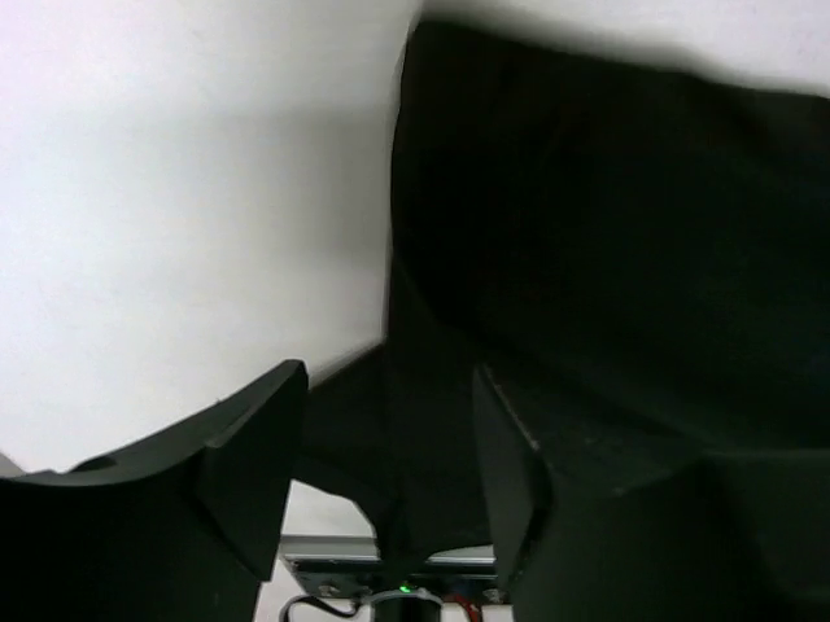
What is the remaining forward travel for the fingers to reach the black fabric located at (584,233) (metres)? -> 0.058 m
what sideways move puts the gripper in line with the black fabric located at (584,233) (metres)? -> Right 0.070 m
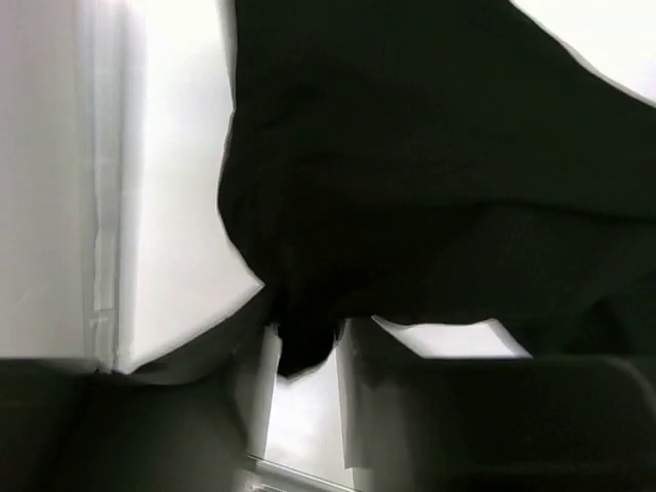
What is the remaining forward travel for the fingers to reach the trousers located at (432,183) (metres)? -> 0.081 m
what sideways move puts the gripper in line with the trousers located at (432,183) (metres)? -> Right 0.064 m
